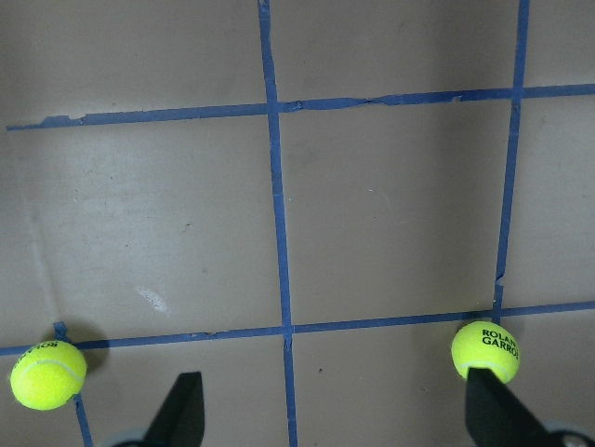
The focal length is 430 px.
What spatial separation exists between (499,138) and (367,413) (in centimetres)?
34.7

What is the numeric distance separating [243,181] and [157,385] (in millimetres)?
258

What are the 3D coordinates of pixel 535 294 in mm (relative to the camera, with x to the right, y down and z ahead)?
(261, 83, 483)

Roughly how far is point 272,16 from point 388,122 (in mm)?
144

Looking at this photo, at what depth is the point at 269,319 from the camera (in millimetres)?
473

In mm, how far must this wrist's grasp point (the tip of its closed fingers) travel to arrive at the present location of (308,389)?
369

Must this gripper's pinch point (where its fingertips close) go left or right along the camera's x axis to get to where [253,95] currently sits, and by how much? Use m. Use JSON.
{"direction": "left", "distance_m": 0.057}

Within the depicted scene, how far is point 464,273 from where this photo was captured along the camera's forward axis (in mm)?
470

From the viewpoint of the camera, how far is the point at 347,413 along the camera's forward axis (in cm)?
51.6

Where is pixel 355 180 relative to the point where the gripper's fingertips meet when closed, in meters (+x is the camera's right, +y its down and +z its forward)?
(0.042, -0.101, 0.272)

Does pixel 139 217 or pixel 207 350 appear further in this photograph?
pixel 207 350

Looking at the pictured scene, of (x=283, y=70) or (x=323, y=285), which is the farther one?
(x=323, y=285)

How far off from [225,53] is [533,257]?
1.256ft

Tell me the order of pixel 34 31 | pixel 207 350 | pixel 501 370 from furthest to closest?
pixel 207 350, pixel 501 370, pixel 34 31

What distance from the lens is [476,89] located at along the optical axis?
1.354 feet

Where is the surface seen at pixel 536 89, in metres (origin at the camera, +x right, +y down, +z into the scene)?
(0.227, -0.127, 0.416)

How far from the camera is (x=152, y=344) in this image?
0.474m

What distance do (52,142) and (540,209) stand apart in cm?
49.4

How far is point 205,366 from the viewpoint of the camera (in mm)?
486

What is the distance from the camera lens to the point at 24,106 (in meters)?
0.394

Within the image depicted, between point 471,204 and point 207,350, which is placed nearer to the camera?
point 471,204

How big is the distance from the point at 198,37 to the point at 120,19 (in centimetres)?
6.9

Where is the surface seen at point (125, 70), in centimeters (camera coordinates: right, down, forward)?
(-16.1, -13.6, 39.0)

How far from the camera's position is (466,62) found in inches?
15.93

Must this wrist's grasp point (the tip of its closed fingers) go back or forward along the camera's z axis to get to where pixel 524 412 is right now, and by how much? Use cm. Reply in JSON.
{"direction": "back", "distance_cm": 4.5}

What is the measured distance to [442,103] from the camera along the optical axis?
415mm

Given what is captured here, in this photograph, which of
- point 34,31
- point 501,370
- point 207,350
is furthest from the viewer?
point 207,350
